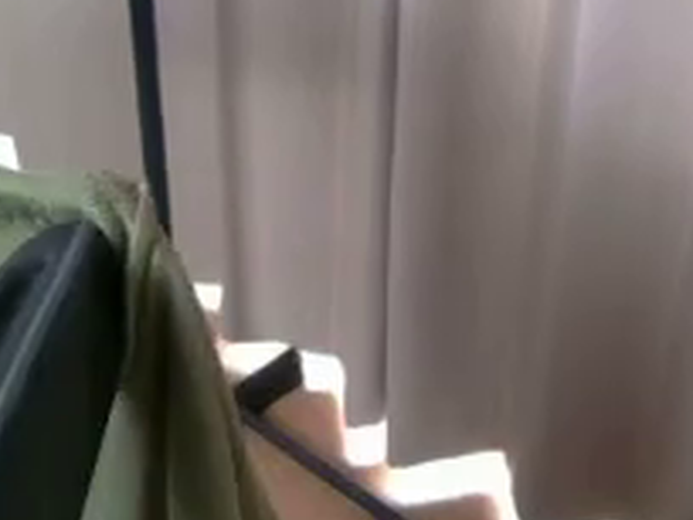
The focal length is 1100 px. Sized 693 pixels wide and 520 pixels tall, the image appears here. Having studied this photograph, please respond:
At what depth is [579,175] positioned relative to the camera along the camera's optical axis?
0.933 metres

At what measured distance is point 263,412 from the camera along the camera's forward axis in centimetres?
139.1

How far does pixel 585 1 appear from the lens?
842 mm

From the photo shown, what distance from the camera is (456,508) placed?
49.93 inches

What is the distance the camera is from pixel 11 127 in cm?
169.2

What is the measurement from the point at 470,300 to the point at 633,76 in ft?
1.106

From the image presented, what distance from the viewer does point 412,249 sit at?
3.636 ft

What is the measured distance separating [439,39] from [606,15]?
0.552 feet

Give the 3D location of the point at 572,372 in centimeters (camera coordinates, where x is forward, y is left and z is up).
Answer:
(106.6, -22.2, -11.0)

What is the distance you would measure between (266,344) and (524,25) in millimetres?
647

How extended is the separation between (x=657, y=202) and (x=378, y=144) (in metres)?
0.283

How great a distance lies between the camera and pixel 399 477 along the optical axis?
1.293 meters

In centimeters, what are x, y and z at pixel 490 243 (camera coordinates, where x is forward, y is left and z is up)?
(108.8, -14.5, 1.6)

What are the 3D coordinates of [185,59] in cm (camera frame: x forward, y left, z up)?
(129.1, 17.9, 22.7)

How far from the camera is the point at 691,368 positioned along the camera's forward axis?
3.197 ft

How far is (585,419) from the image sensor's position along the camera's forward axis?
1.103 meters
